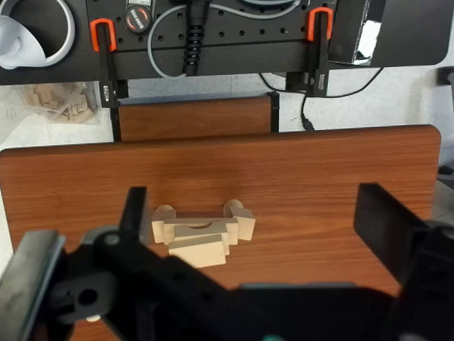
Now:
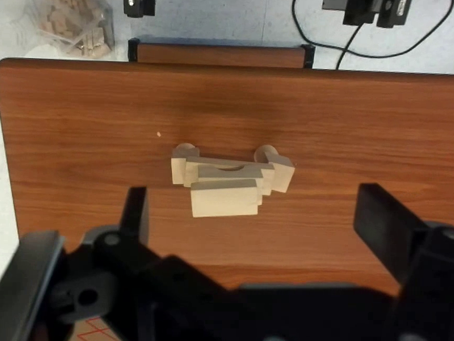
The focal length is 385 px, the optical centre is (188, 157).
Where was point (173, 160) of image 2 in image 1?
[154, 223]
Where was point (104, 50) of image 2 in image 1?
[88, 114]
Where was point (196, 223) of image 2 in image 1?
hidden
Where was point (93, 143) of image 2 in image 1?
[85, 213]
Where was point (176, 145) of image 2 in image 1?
[156, 208]
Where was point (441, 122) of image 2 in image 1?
[373, 166]
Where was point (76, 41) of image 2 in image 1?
[61, 110]
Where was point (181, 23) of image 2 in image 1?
[156, 84]
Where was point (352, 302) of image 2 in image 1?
on the gripper
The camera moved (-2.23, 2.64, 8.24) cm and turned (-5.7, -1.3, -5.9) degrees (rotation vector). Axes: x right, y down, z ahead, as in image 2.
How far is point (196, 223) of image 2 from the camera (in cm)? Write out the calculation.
In image 1: hidden, so can't triangulate
Estimated depth ≈ 50.0 cm
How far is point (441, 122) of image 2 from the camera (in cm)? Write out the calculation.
In image 1: (373, 166)
Lens distortion: small
With the camera's turn undone = (373, 166) rotated by (5.7, 1.3, 5.9) degrees = (384, 147)
Shift in x = 384 − 441 = -57 px
Pixels from centre = 384 − 188 = 196 px
Depth = (focal length × move right − pixels from centre × move ahead) ÷ shift = (385 × (-2.23) − 196 × 8.24) ÷ (-57) = (-858.55 − 1615.04) ÷ (-57) = -2473.59 ÷ (-57) = 43.4 cm
